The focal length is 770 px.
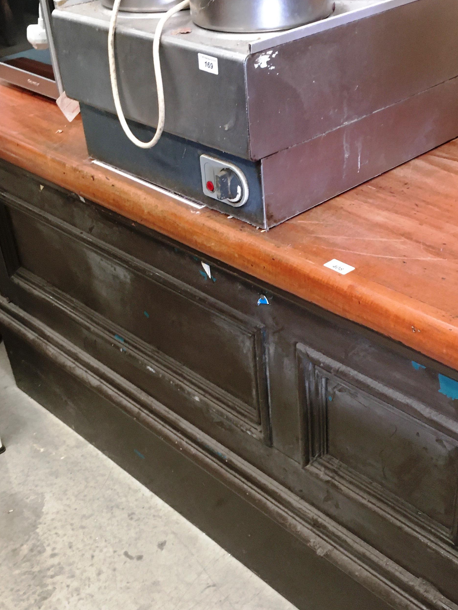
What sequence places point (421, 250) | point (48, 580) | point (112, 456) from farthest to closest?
point (112, 456), point (48, 580), point (421, 250)

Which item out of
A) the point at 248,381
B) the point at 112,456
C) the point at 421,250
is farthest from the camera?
the point at 112,456

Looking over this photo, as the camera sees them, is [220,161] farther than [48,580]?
No

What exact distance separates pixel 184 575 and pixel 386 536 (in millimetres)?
563

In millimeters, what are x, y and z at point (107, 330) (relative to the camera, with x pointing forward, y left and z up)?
(1681, 263, -55)

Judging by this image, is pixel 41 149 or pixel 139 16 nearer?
pixel 139 16

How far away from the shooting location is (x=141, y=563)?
1633 mm

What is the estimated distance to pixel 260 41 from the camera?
3.14 feet

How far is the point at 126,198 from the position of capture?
126 cm

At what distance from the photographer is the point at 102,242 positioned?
1.52 metres

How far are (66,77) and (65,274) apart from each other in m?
0.56

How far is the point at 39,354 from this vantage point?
6.40 ft

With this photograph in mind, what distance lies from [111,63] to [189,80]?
16 cm

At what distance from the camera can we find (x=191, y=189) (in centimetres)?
119

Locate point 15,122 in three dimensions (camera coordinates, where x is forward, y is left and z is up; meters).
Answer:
(1.57, 0.43, 0.37)

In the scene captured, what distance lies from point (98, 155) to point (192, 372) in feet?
1.45

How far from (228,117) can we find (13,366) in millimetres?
1332

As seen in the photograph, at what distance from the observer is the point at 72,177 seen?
4.49 ft

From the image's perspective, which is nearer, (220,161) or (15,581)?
(220,161)

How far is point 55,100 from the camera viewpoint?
165 centimetres

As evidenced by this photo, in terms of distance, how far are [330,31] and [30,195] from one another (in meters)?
0.88

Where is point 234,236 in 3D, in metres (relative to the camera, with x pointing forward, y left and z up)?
(1.10, -0.01, 0.10)

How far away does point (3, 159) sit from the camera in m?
1.58
